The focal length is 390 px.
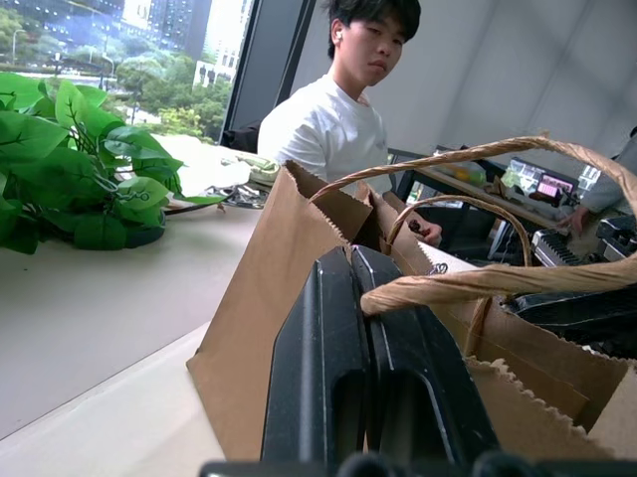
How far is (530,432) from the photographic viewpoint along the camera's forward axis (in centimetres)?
10.7

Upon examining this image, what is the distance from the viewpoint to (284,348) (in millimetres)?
64

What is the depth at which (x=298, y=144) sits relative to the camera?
2.865 feet

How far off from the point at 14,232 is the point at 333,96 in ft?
2.376

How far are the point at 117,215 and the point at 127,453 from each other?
23.7 centimetres

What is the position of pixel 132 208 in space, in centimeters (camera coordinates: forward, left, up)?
(35.8, 17.5, 3.1)

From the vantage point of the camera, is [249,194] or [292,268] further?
[249,194]

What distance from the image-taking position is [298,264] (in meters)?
0.160

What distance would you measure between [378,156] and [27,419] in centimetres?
88.5

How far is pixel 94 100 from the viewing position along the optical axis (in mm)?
396

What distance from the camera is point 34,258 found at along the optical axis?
312 millimetres

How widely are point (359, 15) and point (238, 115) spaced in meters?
0.416

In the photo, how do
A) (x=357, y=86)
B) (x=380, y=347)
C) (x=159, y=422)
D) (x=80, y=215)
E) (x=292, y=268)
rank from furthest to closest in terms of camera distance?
(x=357, y=86) → (x=80, y=215) → (x=159, y=422) → (x=292, y=268) → (x=380, y=347)

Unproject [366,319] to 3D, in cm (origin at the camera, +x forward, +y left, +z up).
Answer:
(6.7, -0.7, -1.3)

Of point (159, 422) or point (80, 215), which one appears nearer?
point (159, 422)

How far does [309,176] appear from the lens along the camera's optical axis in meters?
0.200

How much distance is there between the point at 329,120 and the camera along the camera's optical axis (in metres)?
0.898

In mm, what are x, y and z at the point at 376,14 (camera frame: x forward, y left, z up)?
(819, -113, 481)

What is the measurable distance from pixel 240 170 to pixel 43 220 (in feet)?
1.021

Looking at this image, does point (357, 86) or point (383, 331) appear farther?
point (357, 86)

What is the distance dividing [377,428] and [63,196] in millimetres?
368

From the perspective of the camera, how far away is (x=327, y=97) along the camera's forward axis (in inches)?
35.48

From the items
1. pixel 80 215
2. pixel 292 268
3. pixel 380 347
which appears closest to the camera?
pixel 380 347
